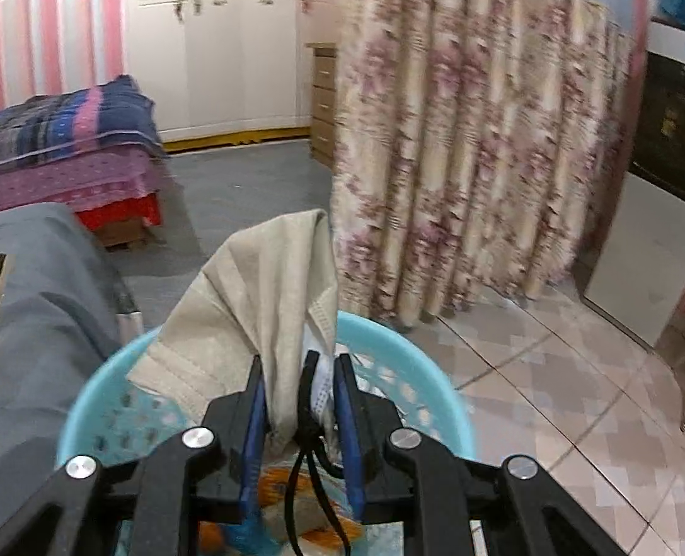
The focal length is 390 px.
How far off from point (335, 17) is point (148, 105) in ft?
5.903

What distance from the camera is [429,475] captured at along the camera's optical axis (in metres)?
0.066

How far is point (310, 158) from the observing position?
93.91 inches

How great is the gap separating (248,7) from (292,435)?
2825 millimetres

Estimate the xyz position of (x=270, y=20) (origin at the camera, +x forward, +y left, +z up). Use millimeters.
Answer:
(2243, 460, 1796)

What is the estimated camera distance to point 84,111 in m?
1.047

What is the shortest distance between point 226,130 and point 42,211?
7.601ft

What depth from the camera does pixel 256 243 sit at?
12.8 centimetres

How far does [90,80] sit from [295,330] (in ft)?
10.812

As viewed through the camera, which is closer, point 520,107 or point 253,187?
point 520,107

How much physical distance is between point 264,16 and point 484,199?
88.75 inches

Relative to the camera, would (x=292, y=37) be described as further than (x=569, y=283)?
Yes

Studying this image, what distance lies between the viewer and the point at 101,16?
2043 mm

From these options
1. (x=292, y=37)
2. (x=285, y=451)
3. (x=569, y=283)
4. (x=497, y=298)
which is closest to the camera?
(x=285, y=451)

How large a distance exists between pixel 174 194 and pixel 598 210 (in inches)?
76.43

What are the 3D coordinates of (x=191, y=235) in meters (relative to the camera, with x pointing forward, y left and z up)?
(1.453, 0.597, 0.166)

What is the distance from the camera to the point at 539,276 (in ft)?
3.529

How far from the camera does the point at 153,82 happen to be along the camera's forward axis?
208.9 centimetres

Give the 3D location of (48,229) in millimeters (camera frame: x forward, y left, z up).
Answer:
(399, 382, 61)

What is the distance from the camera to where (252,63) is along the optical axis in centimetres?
235.6

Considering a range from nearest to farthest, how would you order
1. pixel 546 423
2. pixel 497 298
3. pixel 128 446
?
pixel 128 446, pixel 546 423, pixel 497 298

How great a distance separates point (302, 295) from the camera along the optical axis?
4.55 inches

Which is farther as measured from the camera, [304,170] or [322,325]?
[304,170]
